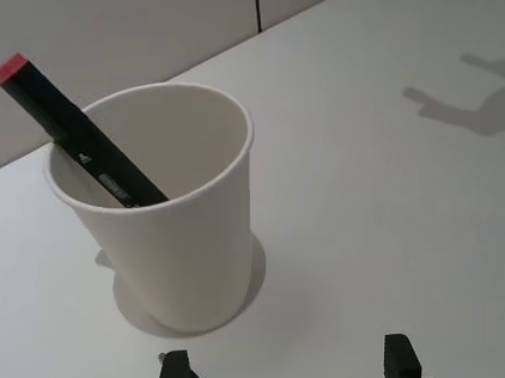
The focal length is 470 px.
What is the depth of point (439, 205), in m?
0.311
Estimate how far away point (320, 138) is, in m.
0.378
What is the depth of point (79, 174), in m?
0.214
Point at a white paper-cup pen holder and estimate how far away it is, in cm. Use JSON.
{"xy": [183, 252], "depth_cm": 20.0}
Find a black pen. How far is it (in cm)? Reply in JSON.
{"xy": [77, 134], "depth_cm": 20.2}
